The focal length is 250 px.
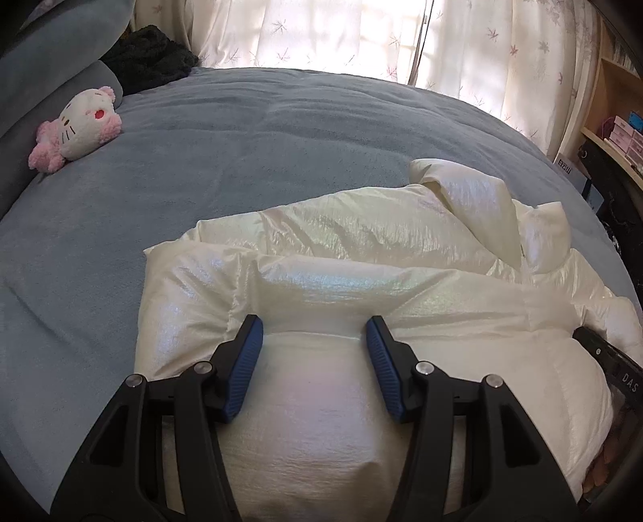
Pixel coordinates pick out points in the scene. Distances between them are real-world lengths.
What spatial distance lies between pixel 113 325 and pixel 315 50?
1.311 metres

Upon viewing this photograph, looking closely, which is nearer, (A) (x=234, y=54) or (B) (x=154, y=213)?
(B) (x=154, y=213)

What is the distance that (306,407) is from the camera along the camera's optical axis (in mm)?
96

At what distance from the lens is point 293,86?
20.83 inches

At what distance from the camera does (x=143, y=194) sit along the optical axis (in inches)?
9.33

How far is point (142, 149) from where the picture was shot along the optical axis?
1.001 ft

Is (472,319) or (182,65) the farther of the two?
(182,65)

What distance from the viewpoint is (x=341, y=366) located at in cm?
11.2

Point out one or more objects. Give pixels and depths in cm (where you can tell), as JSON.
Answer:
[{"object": "white jacket", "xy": [362, 281]}, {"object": "bed", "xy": [241, 141], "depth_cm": 32.3}]

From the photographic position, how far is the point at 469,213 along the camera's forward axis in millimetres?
187

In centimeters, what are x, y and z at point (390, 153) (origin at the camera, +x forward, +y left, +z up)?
(33.8, -10.8, 15.6)

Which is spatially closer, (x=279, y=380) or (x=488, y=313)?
(x=279, y=380)

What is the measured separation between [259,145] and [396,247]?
25.3cm

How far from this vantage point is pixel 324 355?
118mm

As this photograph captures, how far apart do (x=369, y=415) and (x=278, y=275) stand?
86mm

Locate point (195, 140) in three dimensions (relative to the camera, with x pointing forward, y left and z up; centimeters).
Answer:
(32.0, 18.9, 18.2)

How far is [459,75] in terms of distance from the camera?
0.847 metres

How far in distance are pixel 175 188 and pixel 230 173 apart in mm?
70
